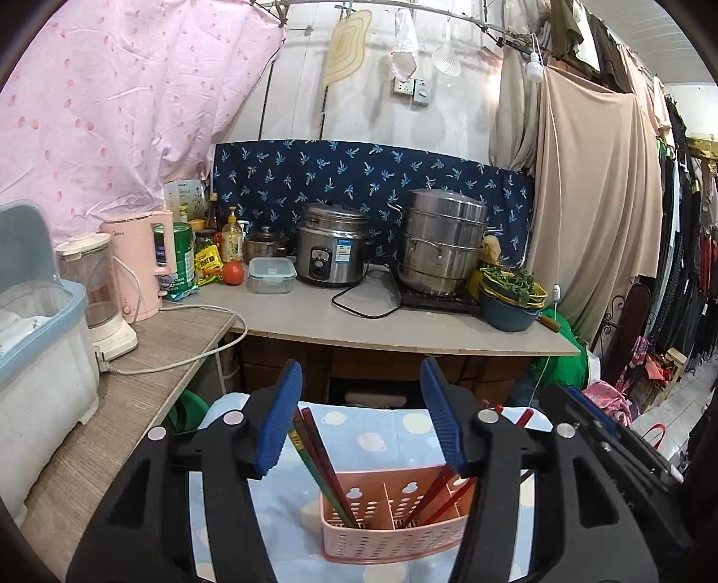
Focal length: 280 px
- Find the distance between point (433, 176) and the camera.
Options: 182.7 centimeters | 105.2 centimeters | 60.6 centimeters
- 105.2 centimeters
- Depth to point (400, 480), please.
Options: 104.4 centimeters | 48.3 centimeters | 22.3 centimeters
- 22.3 centimeters
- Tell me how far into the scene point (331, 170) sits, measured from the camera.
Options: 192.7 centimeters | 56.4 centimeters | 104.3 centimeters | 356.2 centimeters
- 104.3 centimeters
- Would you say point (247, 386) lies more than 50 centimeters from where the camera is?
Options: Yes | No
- Yes
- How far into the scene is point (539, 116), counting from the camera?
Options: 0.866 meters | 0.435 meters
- 0.866 meters
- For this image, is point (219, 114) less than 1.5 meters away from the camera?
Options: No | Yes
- Yes
